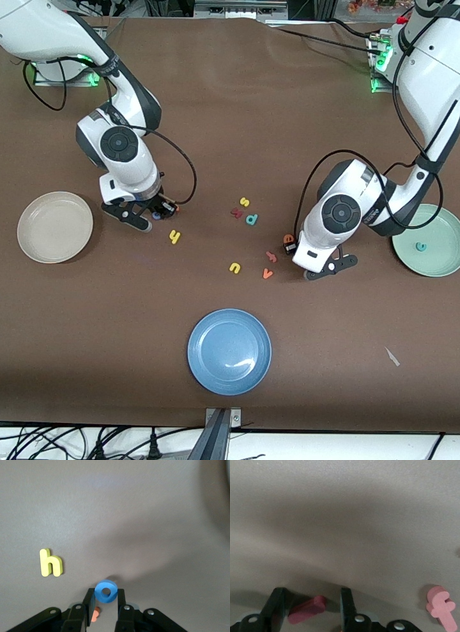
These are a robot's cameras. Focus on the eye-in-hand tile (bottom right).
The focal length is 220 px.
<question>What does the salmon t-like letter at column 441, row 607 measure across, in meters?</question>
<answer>0.017 meters</answer>
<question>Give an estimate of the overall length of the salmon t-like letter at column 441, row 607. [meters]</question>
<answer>0.032 meters</answer>
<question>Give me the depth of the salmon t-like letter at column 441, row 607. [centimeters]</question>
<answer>14.7 centimeters</answer>
